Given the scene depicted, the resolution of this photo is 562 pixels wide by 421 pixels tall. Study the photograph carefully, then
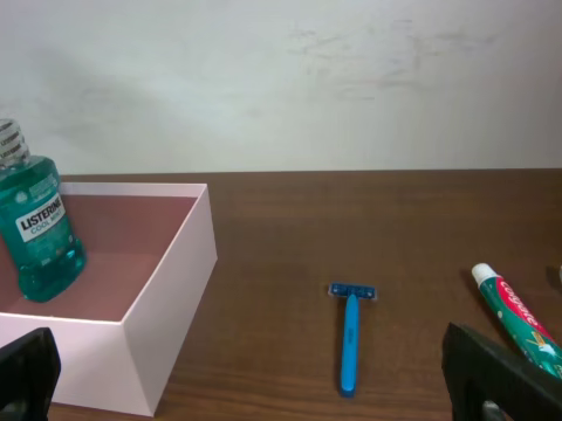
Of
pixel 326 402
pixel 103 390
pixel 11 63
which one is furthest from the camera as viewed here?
pixel 11 63

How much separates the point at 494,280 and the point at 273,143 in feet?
1.205

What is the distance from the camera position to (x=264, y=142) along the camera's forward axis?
609mm

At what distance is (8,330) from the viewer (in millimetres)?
221

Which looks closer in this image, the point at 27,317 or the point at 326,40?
the point at 27,317

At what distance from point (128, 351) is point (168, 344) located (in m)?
0.062

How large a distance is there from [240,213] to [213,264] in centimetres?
11.8

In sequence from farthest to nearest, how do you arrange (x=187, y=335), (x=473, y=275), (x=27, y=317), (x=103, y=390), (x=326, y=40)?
(x=326, y=40)
(x=473, y=275)
(x=187, y=335)
(x=103, y=390)
(x=27, y=317)

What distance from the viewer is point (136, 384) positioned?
236mm

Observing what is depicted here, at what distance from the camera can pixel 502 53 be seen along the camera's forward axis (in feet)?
1.723

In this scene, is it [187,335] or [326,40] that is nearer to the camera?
[187,335]

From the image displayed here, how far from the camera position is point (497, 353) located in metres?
0.079

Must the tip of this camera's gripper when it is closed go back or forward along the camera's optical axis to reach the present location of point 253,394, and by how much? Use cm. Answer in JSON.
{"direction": "forward", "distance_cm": 18.0}

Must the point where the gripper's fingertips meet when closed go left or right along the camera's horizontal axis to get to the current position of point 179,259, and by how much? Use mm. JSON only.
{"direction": "left", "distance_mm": 70}

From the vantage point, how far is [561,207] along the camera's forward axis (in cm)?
50.3

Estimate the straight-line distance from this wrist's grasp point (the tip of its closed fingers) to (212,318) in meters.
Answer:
0.260

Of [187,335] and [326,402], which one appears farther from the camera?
[187,335]

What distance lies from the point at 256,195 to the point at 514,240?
31.5cm

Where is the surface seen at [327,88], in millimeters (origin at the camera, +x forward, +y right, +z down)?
(561, 66, -178)

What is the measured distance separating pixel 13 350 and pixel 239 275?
32.3cm

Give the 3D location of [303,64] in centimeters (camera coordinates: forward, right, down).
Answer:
(54.7, 3.1, -20.8)

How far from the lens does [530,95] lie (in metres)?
0.551

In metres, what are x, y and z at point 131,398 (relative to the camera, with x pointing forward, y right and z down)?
(0.246, -0.101, 0.127)

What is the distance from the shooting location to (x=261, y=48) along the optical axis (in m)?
0.539

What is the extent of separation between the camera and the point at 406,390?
279 millimetres

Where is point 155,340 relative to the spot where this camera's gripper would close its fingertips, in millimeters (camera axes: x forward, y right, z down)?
(161, -77, 56)

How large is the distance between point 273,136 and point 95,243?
31.3 centimetres
